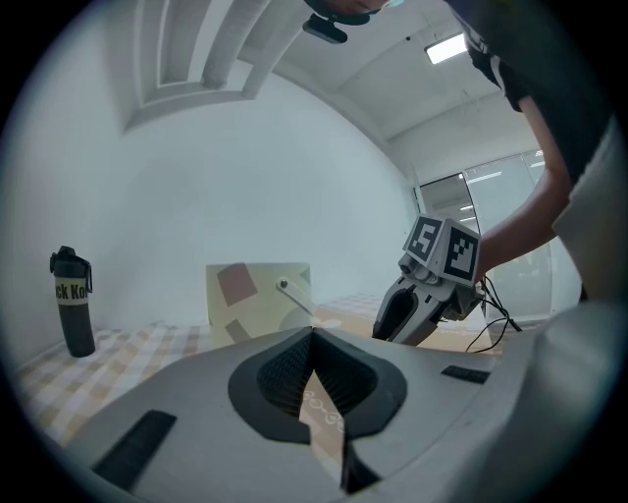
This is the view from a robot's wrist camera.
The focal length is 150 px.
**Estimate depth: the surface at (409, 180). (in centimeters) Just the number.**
243.8

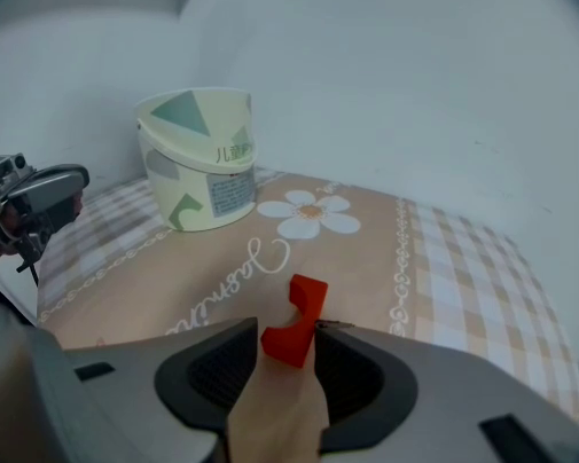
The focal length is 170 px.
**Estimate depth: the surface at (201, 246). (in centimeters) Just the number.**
21.2

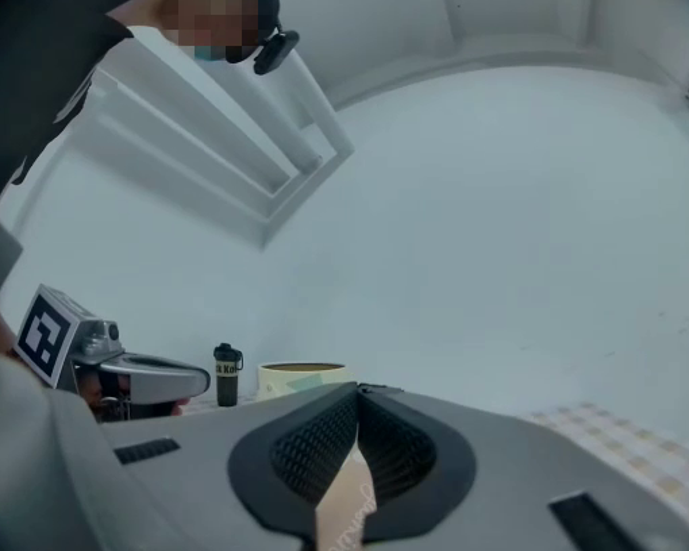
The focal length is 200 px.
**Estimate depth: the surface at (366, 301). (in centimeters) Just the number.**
67.8

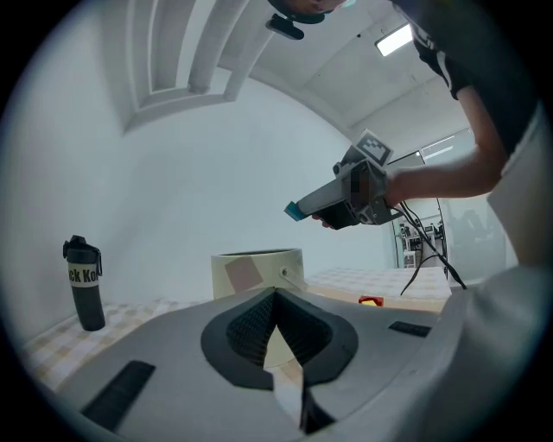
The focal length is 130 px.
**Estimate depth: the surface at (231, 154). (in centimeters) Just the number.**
58.9

